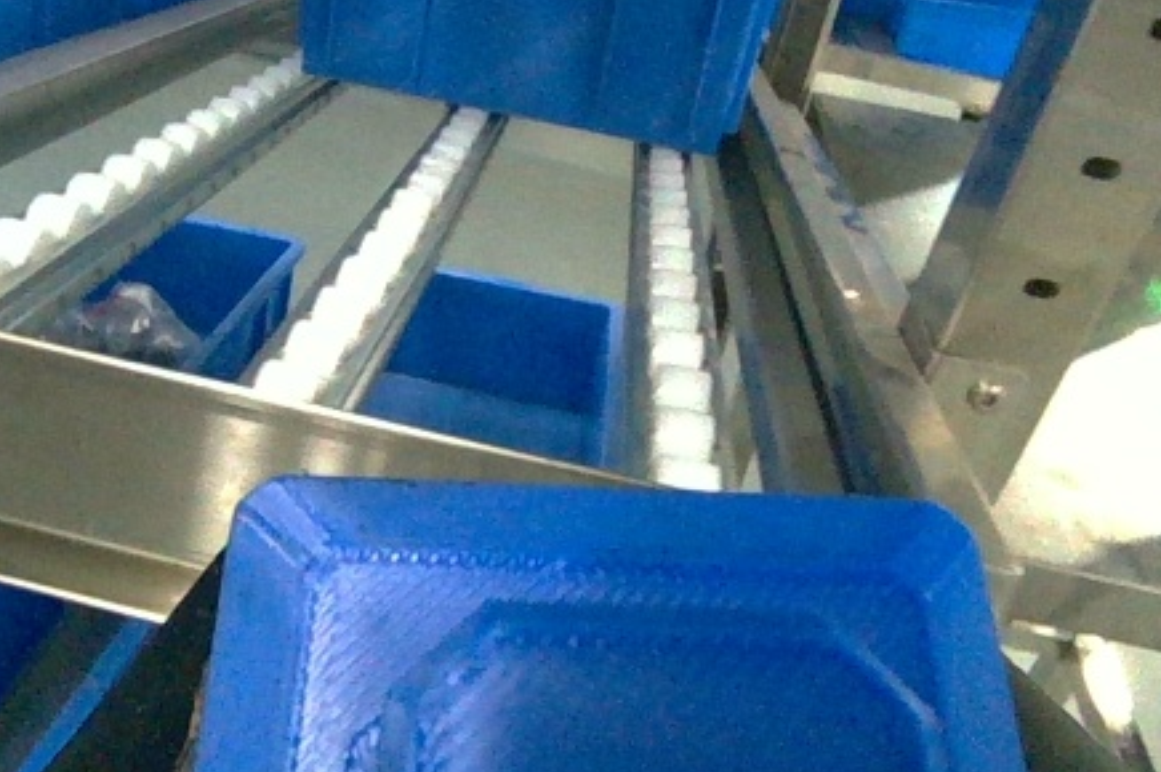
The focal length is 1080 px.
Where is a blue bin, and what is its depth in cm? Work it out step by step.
Location: (525, 701)
Opposite edges: (209, 697), (1007, 697)
Span in the image = 1007 - 209 = 798 px
True span: about 4.8 cm
Distance = focal length * true span / span in the image = 1080 * 4.8 / 798 = 6.5 cm
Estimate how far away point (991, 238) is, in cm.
39.2
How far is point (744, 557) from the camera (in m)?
0.064
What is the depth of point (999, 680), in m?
0.066
